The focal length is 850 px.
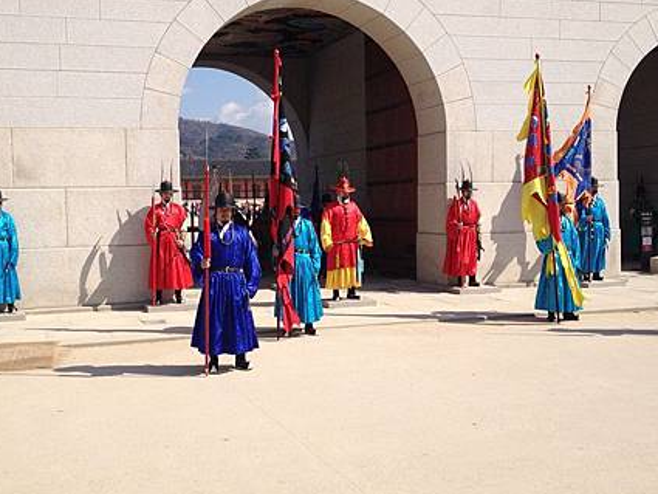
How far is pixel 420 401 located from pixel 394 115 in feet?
28.4

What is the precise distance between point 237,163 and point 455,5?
114ft

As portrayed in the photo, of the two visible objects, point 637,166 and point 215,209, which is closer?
point 215,209

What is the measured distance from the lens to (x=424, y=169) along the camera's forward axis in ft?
40.2

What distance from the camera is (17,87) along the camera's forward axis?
9632mm

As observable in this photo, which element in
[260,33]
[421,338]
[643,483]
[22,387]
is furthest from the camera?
[260,33]

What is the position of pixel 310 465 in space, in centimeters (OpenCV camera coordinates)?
(-10, 112, 435)

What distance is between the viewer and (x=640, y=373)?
650 cm

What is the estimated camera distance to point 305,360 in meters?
7.17

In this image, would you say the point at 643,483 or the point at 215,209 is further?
the point at 215,209

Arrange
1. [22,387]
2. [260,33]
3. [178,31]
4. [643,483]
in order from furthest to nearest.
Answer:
[260,33], [178,31], [22,387], [643,483]

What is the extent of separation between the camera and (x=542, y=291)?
9297 millimetres

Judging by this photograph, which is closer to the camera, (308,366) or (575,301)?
(308,366)

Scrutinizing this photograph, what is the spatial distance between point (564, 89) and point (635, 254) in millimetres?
6149

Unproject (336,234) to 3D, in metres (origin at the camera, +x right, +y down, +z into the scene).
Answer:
(0.09, -0.15, 10.06)

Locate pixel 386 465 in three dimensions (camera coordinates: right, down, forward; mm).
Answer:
(290, 1109, 4336)

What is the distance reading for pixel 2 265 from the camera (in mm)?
9218

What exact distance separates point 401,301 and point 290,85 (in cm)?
850

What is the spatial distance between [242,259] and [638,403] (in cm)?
315

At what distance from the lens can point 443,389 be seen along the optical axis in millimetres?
6026

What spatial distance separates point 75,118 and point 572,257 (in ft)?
19.8

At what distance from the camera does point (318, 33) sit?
626 inches

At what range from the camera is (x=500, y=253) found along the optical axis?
1186 centimetres
